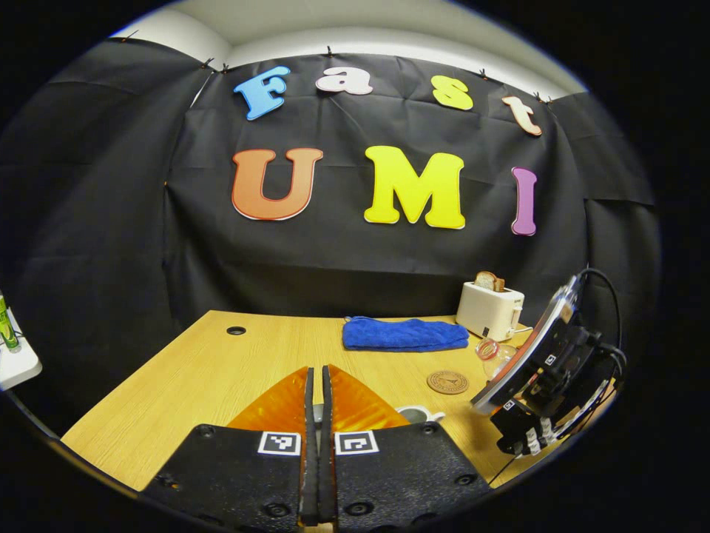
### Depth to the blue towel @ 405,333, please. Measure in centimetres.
57.1

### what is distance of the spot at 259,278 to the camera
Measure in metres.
0.678

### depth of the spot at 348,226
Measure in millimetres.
692

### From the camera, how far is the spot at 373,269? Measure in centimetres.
70.1

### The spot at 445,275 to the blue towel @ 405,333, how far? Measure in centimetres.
27.4

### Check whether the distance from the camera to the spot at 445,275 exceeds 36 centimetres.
Yes

